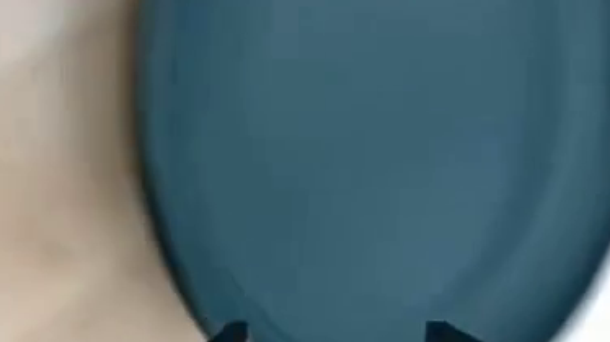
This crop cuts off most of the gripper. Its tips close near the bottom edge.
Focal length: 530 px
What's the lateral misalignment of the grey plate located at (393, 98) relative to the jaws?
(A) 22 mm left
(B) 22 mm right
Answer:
(B)
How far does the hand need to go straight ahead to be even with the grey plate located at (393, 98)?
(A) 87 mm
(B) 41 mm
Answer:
(A)
